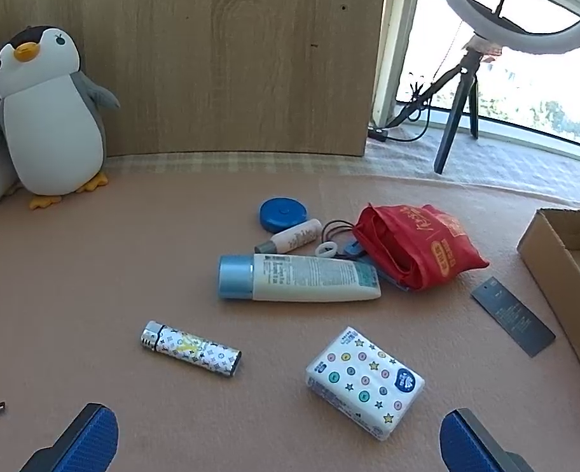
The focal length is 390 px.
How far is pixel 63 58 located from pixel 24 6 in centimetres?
15.9

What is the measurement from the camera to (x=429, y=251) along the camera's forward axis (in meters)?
0.343

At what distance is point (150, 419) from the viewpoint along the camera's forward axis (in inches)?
9.82

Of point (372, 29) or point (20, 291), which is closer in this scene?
point (20, 291)

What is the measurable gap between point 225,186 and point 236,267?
6.45 inches

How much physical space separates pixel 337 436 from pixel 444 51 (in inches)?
23.54

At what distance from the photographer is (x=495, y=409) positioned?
27.4 centimetres

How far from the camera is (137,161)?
0.500 metres

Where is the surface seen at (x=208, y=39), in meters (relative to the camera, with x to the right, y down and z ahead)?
(-0.098, -0.251, 0.442)

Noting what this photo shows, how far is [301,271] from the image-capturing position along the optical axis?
334 mm

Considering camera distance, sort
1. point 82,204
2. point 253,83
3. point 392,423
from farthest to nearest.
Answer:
point 253,83
point 82,204
point 392,423

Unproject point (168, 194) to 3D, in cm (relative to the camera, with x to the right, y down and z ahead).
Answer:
(-14.2, -5.1, 44.7)

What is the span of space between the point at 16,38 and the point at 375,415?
51.2 centimetres

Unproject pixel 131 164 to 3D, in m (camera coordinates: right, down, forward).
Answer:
(-0.212, -0.101, 0.493)

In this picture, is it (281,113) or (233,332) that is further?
(281,113)

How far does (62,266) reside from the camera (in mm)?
351

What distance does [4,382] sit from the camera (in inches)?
9.84

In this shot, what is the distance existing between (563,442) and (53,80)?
0.622 m

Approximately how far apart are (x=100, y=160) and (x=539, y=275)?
0.541m

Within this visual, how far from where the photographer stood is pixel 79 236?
15.16 inches

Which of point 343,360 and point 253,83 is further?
point 253,83

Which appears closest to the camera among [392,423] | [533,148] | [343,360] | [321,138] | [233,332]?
[392,423]

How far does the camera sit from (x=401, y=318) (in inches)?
13.32
